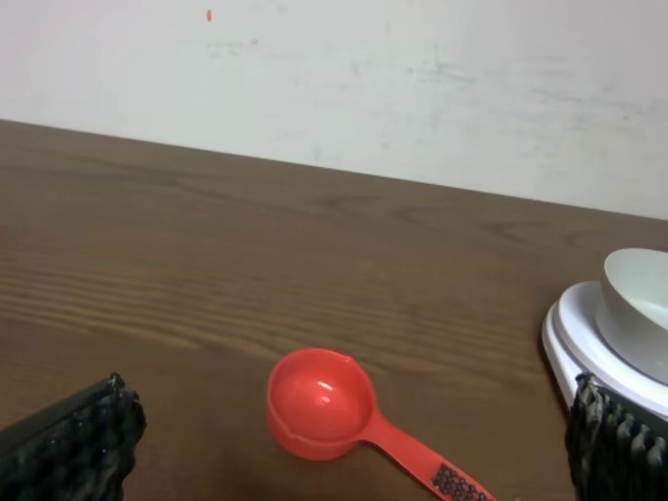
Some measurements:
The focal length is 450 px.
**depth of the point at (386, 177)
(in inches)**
24.3 inches or so.

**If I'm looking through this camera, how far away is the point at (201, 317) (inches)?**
About 13.7 inches.

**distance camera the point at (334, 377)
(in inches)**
Maybe 11.3 inches.

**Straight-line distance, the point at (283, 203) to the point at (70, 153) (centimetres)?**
Roughly 27.3 centimetres.

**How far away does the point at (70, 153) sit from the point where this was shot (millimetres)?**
Maybe 563 millimetres.

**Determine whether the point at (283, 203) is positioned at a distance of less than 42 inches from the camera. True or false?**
True.

